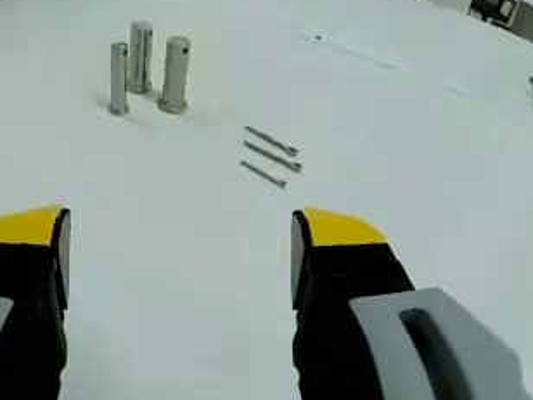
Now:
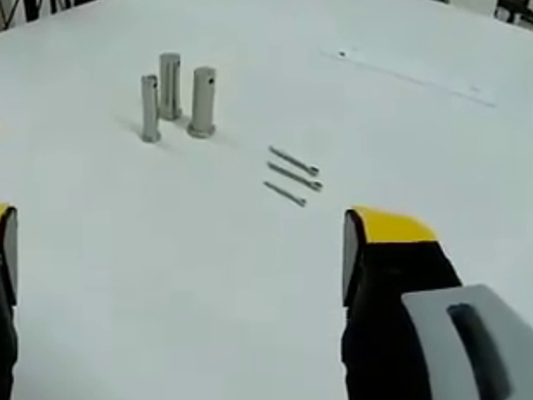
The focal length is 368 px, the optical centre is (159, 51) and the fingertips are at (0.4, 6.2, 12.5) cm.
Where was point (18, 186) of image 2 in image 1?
out of view
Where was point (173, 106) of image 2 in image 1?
[143, 79]
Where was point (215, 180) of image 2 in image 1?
[188, 158]
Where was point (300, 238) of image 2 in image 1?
[279, 221]
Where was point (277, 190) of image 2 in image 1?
[254, 170]
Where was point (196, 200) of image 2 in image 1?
[168, 178]
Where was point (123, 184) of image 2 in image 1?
[90, 159]
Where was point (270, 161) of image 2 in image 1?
[247, 140]
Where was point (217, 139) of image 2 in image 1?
[188, 115]
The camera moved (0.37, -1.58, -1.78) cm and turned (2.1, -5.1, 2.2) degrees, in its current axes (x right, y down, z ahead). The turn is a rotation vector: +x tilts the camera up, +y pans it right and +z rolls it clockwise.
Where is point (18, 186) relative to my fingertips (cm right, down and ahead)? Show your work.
Match in image 1: out of view, so can't triangulate
Estimated depth ≈ 26.9 cm
Right of the camera ≈ -11.5 cm
Down from the camera ≈ 10.9 cm
Offset = (right, down, depth) - fingertips = (-11.5, 10.9, 26.9) - (0.4, 6.2, 12.5) = (-11.9, 4.7, 14.4) cm
Between the fingers? no
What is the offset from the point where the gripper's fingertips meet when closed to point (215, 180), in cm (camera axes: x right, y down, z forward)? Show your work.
Match in image 1: (188, 158)
Lens distortion: too large to triangulate
Estimated depth ≈ 28.2 cm
Right of the camera ≈ 4.5 cm
Down from the camera ≈ 10.4 cm
Offset = (right, down, depth) - fingertips = (4.5, 10.4, 28.2) - (0.4, 6.2, 12.5) = (4.1, 4.2, 15.7) cm
Between the fingers? no
